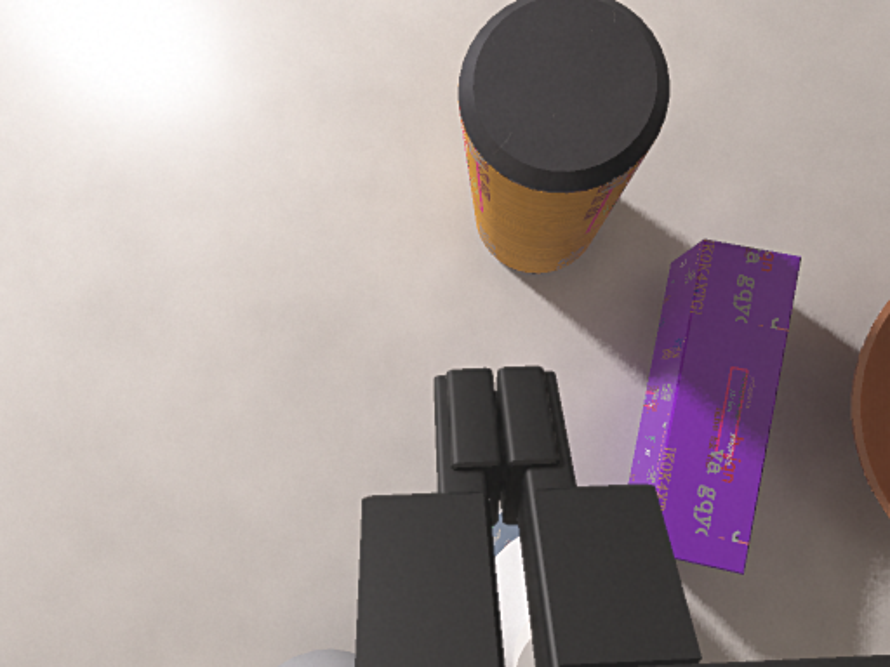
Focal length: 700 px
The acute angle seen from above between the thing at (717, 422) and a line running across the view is 78 degrees.
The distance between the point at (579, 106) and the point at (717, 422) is 13 centimetres.
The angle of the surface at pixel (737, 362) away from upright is 90 degrees.
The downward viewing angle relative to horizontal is 84 degrees.
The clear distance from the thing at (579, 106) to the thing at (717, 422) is 3 centimetres.
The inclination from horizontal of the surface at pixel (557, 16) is 0 degrees.
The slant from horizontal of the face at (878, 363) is 49 degrees.
